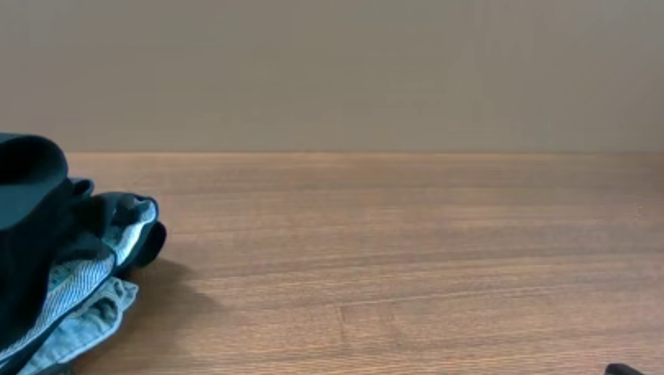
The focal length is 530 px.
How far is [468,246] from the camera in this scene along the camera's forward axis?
474 mm

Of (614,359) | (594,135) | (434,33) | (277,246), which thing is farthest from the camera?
(594,135)

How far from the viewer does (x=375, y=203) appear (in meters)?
0.531

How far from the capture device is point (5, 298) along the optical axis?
0.851 ft

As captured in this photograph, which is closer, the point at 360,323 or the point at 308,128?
the point at 360,323

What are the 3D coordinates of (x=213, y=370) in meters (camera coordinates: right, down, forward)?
(-0.073, 0.113, 0.326)

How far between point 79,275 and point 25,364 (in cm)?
5.2

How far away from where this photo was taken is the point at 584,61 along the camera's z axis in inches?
24.86

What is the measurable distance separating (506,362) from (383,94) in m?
0.350

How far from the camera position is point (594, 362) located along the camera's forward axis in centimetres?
35.3

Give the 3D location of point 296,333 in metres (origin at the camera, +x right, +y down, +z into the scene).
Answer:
(-0.024, 0.099, 0.360)

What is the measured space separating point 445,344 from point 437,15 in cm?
36.8

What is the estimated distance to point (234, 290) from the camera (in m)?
0.395

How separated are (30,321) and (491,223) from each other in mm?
395

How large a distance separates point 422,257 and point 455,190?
142 mm

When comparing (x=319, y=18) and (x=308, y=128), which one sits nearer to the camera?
(x=319, y=18)

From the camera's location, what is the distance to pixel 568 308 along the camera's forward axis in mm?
404

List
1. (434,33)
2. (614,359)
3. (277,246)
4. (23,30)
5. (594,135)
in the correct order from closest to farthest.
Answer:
1. (614,359)
2. (277,246)
3. (23,30)
4. (434,33)
5. (594,135)

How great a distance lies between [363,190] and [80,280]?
0.319 metres

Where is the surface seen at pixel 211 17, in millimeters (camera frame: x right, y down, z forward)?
(-120, -171, 541)

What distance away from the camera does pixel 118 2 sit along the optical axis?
52.1 centimetres

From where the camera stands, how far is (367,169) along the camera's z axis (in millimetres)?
600
